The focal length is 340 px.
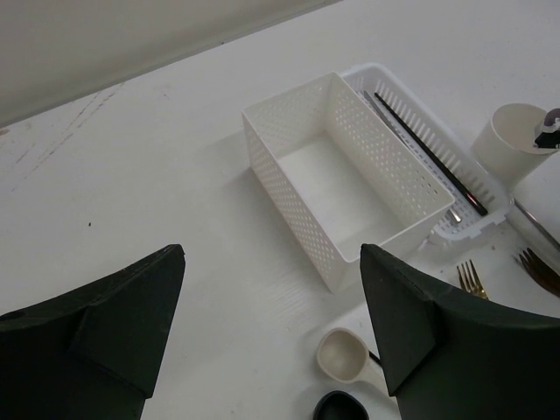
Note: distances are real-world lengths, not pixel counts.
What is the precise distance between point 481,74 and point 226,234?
456 mm

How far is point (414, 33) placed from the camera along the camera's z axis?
0.567 meters

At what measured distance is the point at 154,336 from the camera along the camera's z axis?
0.116 metres

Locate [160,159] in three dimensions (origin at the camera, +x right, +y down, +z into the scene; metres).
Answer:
(-0.161, -0.073, 0.451)

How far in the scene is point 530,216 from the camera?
1.327 feet

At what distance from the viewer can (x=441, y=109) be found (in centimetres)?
48.6

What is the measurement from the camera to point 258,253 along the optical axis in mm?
388

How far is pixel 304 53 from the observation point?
546mm

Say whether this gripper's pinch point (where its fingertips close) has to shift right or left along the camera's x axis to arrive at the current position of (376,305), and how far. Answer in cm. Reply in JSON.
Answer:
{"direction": "right", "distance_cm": 4.0}

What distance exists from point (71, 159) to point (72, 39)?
0.566ft

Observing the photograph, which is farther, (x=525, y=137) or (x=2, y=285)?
(x=525, y=137)

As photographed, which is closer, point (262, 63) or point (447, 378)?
point (447, 378)

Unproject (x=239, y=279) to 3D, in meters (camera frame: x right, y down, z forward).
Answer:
(-0.047, 0.071, 0.374)

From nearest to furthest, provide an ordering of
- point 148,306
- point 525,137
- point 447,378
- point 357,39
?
point 447,378 → point 148,306 → point 525,137 → point 357,39

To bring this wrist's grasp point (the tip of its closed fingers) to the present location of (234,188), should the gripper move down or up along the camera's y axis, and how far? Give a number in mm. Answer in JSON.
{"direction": "up", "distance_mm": 49}

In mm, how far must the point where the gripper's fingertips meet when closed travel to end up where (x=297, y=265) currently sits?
236

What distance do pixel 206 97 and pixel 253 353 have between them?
361 mm

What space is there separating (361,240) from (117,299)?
0.328m

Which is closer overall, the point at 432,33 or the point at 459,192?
the point at 459,192

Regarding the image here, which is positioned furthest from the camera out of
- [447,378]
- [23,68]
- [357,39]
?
[357,39]

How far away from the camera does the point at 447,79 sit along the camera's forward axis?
1.691 ft

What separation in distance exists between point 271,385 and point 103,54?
1.692 ft

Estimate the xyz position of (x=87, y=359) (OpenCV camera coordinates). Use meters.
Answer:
(-0.045, 0.033, 0.078)

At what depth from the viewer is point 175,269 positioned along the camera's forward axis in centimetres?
13.8

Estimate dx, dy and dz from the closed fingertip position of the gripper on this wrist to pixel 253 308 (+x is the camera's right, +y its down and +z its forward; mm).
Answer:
(-25, 82, 210)

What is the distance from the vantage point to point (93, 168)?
446mm

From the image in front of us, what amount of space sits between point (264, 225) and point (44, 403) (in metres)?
0.339
